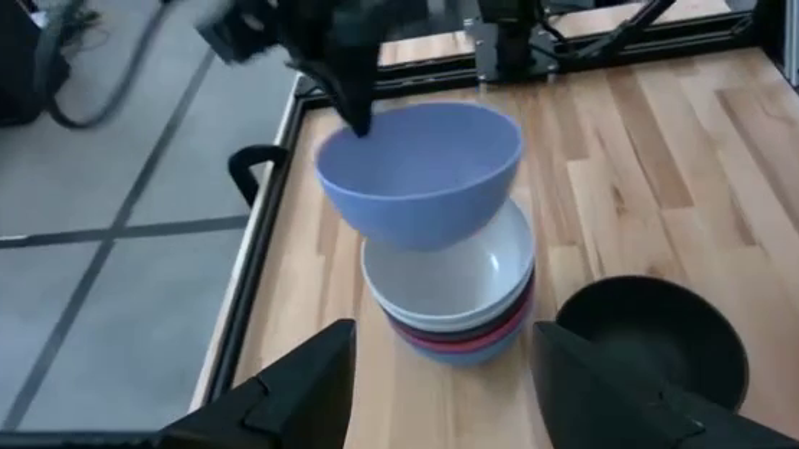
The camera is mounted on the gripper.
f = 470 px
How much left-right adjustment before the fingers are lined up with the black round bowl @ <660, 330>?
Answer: Lining my fingers up with the black round bowl @ <660, 330> takes a sideways move of 22.3 cm right.
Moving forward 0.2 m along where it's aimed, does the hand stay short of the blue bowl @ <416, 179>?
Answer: Yes
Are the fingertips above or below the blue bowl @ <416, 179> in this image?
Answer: The fingertips appear below the blue bowl @ <416, 179> in the image.
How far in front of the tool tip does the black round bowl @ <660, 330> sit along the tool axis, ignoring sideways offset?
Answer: Along the gripper's pointing direction, the black round bowl @ <660, 330> lies ahead of the fingertips by 29.1 cm.
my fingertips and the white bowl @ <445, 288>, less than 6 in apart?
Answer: No
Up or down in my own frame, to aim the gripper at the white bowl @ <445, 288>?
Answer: In the gripper frame, the vertical direction toward the white bowl @ <445, 288> is down.
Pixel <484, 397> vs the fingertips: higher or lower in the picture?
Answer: Pixel <484, 397> is lower in the picture.
